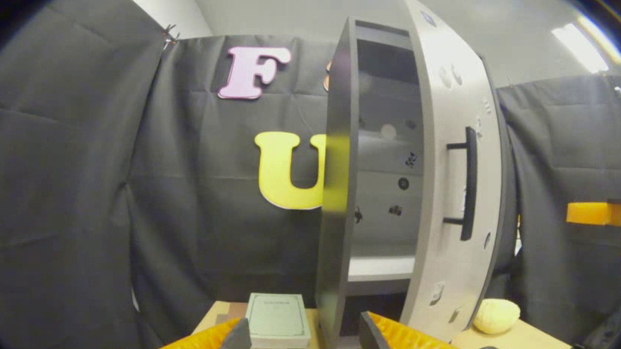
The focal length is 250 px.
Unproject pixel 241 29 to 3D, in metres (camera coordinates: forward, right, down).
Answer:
(2.324, -0.802, -2.016)

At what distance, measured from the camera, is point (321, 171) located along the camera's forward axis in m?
0.89

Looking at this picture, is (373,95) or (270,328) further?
(373,95)

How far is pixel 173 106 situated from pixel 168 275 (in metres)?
0.78

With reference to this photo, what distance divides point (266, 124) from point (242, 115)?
10.9cm

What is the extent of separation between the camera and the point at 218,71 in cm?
94.7

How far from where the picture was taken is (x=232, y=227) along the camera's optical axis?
0.82 meters

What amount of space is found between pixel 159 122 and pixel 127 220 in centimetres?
45.9

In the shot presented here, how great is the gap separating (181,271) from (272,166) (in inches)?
23.05

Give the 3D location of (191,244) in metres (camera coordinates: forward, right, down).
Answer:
(0.785, -0.447, 0.288)

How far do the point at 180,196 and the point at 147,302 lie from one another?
54.3 cm

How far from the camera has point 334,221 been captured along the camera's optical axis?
512mm

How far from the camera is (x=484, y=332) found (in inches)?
19.58

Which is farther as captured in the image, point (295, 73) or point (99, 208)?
point (295, 73)

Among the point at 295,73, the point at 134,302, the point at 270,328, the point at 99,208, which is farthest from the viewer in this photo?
the point at 295,73

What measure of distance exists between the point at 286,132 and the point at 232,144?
212 millimetres

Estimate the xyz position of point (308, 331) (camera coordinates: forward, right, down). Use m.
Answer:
(0.482, -0.003, 0.442)

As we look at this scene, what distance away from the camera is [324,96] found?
992 millimetres

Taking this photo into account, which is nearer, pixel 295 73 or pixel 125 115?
pixel 125 115

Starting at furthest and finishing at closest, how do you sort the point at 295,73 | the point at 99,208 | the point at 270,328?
1. the point at 295,73
2. the point at 99,208
3. the point at 270,328

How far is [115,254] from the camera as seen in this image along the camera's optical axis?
584 mm

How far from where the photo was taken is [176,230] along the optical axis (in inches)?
30.56

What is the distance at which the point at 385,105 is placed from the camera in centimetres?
76.0
